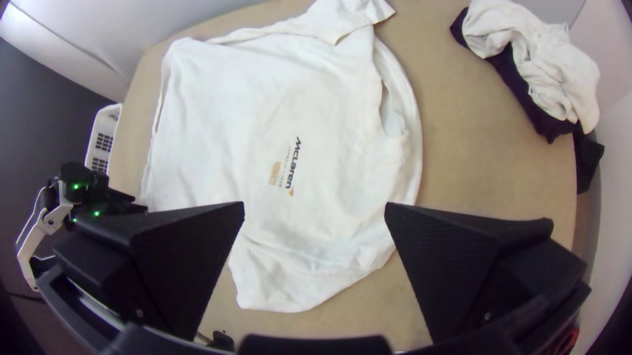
How far away from the viewer does pixel (198,35) sit, in centimetres? Round it. Number only.
Answer:
51
Along the viewing direction, how far away is pixel (316,267), in centimetres? Round it. Number only.
Answer:
27
Estimate depth: pixel (316,236). [centimetres] Round it. Number only.
Answer:
29
For this image, is pixel (237,19) less than 75 cm away from the camera?
Answer:
yes
What's the distance to pixel (188,54) from the camera position, in centimetres? Round it. Number only.
Answer:
46
How far is pixel (391,165) from where the picture was taken, in centimetres? Round it. Number only.
Answer:
29
What is the direct line distance between pixel (391,165) and pixel (316,267), in centimetres? Round it. Number only.
Answer:
17
